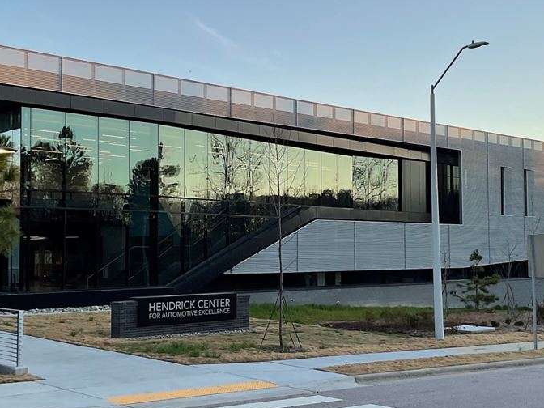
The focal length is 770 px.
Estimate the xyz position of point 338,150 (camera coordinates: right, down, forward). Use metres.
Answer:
(3.69, -2.92, 42.46)

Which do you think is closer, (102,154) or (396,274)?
(102,154)

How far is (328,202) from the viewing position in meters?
41.9

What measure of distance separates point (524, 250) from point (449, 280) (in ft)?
25.1

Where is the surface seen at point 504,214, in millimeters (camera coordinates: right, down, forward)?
(15851, 742, 52064)

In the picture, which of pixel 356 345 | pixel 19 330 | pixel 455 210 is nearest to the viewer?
pixel 19 330

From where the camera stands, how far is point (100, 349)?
64.4 ft

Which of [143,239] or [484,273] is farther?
[484,273]

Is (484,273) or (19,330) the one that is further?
(484,273)

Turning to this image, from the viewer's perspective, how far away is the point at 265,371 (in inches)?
648

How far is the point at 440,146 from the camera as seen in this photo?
155 feet

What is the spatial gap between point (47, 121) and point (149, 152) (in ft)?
15.6

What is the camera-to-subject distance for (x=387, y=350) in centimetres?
2038

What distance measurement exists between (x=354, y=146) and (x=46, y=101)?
18.4m

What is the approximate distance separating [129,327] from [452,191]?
102 ft

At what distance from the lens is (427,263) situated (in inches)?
1813

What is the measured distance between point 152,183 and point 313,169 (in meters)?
10.5

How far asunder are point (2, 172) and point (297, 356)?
8345mm

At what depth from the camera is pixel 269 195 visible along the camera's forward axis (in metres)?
38.6

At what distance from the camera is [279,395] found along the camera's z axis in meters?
13.9

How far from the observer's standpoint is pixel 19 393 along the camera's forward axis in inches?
530

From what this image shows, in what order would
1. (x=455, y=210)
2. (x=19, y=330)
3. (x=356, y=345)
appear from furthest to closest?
(x=455, y=210) → (x=356, y=345) → (x=19, y=330)

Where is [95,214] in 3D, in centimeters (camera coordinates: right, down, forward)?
(-721, 42, 3178)
